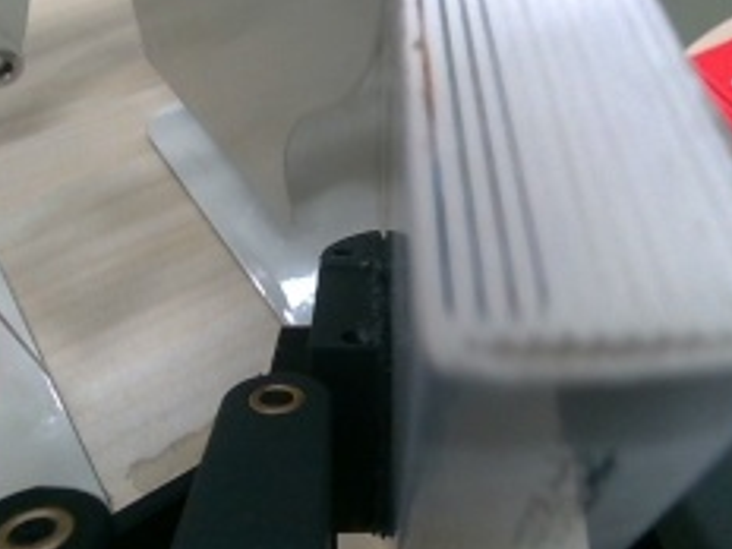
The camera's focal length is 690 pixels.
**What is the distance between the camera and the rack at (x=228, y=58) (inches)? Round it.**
6 inches

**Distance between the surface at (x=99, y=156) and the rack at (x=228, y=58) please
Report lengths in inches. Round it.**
3 inches

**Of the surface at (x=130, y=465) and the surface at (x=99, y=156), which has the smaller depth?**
the surface at (x=130, y=465)

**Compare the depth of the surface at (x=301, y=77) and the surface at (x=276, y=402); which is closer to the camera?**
the surface at (x=276, y=402)

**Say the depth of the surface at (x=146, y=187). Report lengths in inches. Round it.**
8 inches

